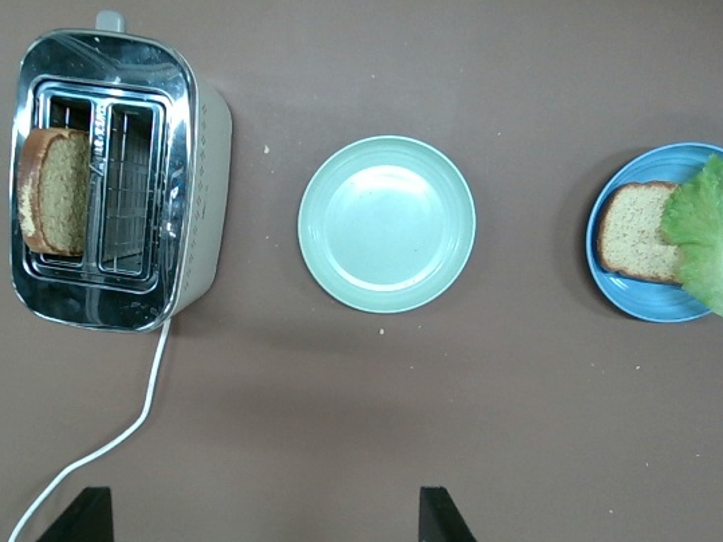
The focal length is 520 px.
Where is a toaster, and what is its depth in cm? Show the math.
Position in the image: (154, 121)
Edges: (106, 329), (129, 35)
Size in pixels = √((129 − 106)² + (329 − 35)²) = 295 px
True size ≈ 24.3 cm
Distance from the camera = focal length × true size ÷ size in pixels = 520 × 24.3 ÷ 295 = 42.8 cm
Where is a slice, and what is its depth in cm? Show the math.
Position in the image: (52, 175)
Edges: (49, 253), (55, 128)
Size in pixels = √((55 − 49)² + (253 − 128)²) = 125 px
True size ≈ 9.9 cm
Distance from the camera = focal length × true size ÷ size in pixels = 520 × 9.9 ÷ 125 = 41.2 cm
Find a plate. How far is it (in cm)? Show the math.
Position in the image: (386, 211)
Edges: (323, 287), (450, 161)
Size in pixels = √((450 − 323)² + (287 − 161)²) = 179 px
True size ≈ 19.8 cm
Distance from the camera = focal length × true size ÷ size in pixels = 520 × 19.8 ÷ 179 = 57.5 cm
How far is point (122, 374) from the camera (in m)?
0.657
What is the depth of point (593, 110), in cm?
57.3
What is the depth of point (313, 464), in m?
0.668
